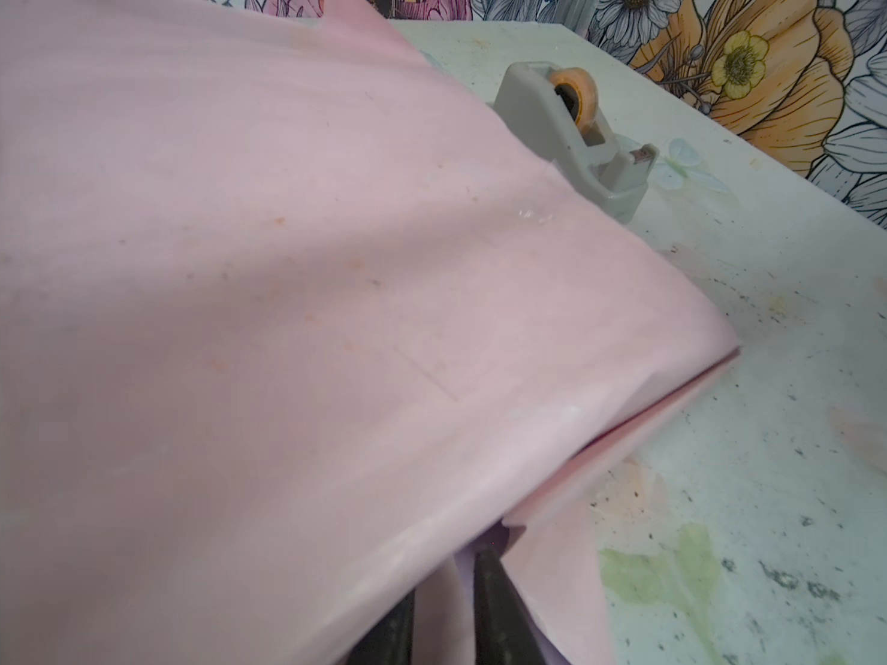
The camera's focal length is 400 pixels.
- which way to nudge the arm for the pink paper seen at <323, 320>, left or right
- Left
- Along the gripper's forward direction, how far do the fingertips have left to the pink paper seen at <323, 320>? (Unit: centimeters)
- 0.9 cm
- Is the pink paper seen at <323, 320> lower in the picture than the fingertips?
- No
